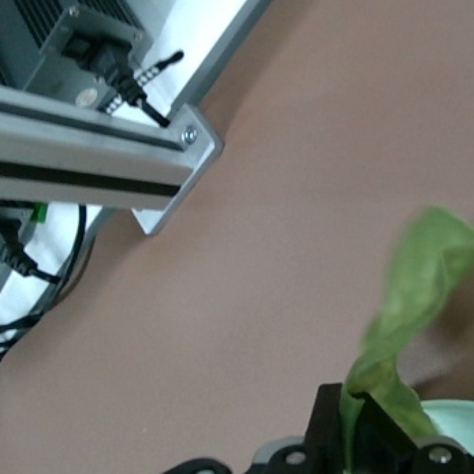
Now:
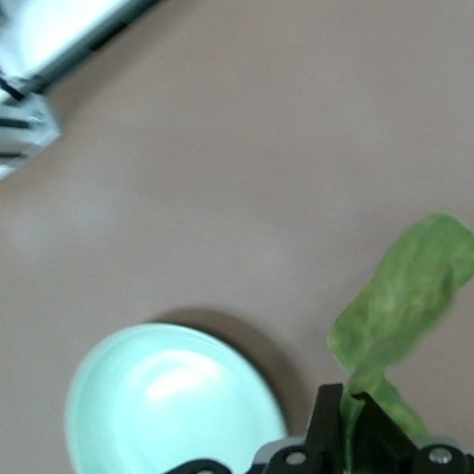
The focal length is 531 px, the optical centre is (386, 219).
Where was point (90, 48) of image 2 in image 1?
[247, 26]
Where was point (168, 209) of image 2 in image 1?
[387, 206]
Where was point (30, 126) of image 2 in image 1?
[184, 147]
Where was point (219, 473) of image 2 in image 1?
on the gripper
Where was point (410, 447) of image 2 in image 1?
on the gripper
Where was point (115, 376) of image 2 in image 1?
out of view
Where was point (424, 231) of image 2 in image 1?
moved
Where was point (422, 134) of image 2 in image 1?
out of view
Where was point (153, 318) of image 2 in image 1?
hidden
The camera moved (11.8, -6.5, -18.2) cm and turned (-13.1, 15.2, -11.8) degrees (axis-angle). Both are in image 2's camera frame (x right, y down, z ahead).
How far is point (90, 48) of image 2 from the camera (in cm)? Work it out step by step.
In image 1: (247, 26)
Lens distortion: small
With the camera's turn undone = (247, 26) rotated by (13.1, -15.2, 11.8) degrees = (120, -209)
Shift in y = -209 − 48 = -257 px
Pixels from centre = -209 − 219 = -428 px
Depth = (focal length × move down − pixels from centre × move ahead) ÷ shift = (531 × (-6.5) − (-428) × (-18.2)) ÷ (-257) = (-3451.5 − 7789.6) ÷ (-257) = -11241.1 ÷ (-257) = 43.7 cm
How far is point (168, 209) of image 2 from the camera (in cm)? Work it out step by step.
In image 1: (387, 206)
Lens distortion: small
With the camera's turn undone = (387, 206) rotated by (13.1, -15.2, 11.8) degrees = (257, 64)
Shift in y = 64 − 209 = -145 px
Pixels from centre = 64 − 219 = -155 px
Depth = (focal length × move down − pixels from centre × move ahead) ÷ shift = (531 × (-6.5) − (-155) × (-18.2)) ÷ (-145) = (-3451.5 − 2821) ÷ (-145) = -6272.5 ÷ (-145) = 43.3 cm
